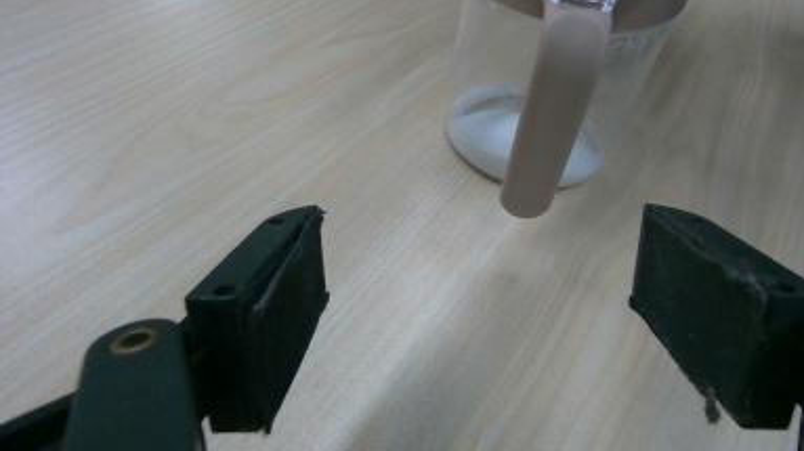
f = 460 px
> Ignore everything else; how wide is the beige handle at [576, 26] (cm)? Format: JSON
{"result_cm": 1.7}
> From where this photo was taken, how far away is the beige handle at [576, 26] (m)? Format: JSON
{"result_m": 0.117}
